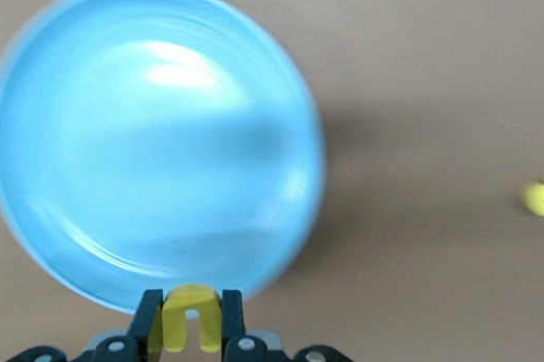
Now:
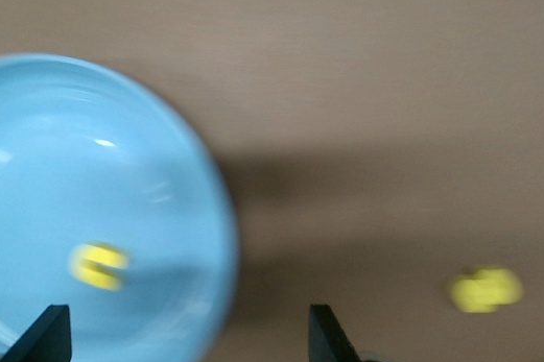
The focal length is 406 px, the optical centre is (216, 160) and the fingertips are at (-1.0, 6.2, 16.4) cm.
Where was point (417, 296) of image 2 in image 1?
[490, 204]
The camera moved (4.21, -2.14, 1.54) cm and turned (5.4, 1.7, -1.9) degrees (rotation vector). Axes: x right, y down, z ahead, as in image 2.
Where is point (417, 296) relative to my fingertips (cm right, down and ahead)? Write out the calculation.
In image 1: (490, 204)
Lens distortion: small
Corrected for the turn = (490, 204) rotated by (-5.4, -1.7, 1.9) degrees = (475, 251)
Parallax in x = 475 - 417 = 58 px
Pixels from centre = 475 - 216 = 259 px
Depth = (focal length * move right - pixels from centre * move ahead) / parallax = (406 * 4.21 - 259 * 1.54) / 58 = (1709.26 - 398.86) / 58 = 1310.4 / 58 = 22.6 cm
Right of the camera ≈ 11.3 cm
Down from the camera ≈ 7.7 cm
From the fingertips = (right, down, depth) - fingertips = (11.3, 7.7, 22.6) - (-1.0, 6.2, 16.4) = (12.3, 1.5, 6.2) cm
Would closing now pinch that exact spot? no
